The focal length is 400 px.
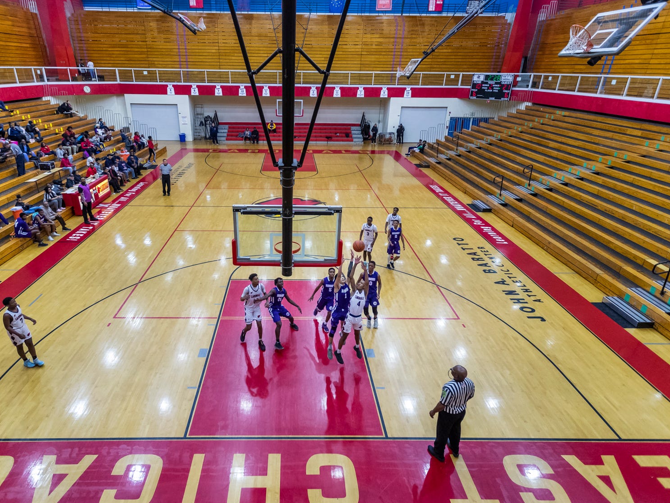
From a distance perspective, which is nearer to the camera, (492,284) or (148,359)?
(148,359)

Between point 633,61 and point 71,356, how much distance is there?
23120mm

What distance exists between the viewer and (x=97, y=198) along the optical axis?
14381mm

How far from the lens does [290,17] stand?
13.4ft

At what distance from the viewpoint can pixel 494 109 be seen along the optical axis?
2692 centimetres

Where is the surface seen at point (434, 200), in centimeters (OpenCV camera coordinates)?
(397, -211, 1680)

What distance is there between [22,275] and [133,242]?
9.74 feet

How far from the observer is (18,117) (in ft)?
54.4

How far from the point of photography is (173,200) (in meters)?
15.3

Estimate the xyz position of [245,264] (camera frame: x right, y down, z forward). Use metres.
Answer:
(-1.63, 0.24, 7.00)

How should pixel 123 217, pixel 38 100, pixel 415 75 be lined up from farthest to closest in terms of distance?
pixel 415 75 > pixel 38 100 > pixel 123 217

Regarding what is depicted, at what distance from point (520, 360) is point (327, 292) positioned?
3.69 m

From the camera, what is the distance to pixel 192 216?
1365 centimetres

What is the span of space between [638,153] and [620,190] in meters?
2.34

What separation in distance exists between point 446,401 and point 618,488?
7.92ft

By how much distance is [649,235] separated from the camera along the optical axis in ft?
36.1

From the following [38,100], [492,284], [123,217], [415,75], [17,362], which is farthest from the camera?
[415,75]

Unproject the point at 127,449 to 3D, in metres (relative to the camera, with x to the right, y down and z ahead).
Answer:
(-2.81, 2.68, 5.14)

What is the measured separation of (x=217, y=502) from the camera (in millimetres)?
4636

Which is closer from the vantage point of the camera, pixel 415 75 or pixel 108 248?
pixel 108 248

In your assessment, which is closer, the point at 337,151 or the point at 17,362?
the point at 17,362

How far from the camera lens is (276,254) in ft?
24.6

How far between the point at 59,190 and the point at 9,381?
9035mm
